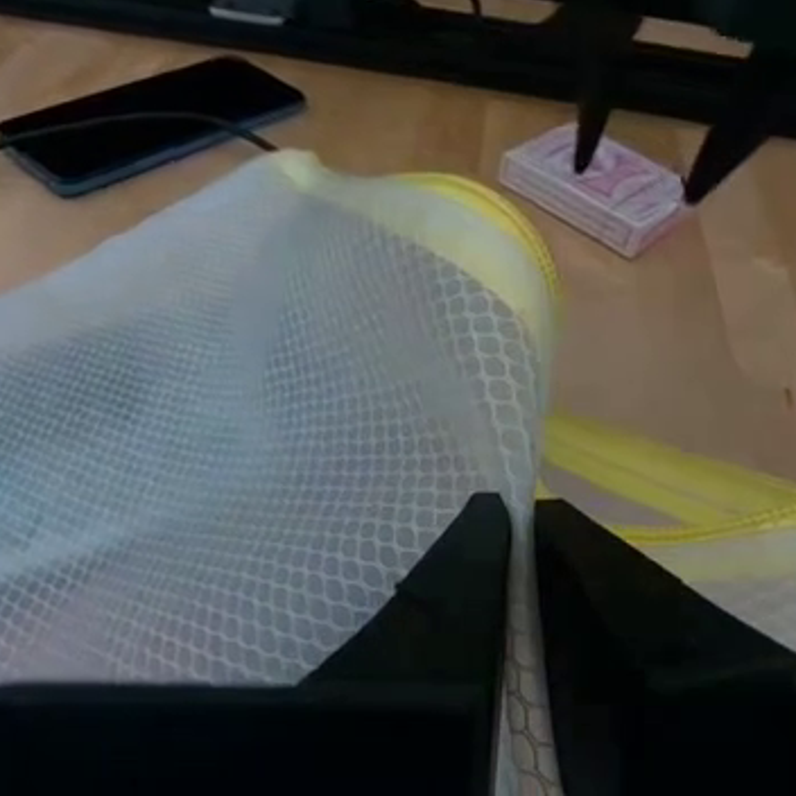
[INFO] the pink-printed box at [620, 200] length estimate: 0.097 metres
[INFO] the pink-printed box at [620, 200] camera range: 0.391 metres
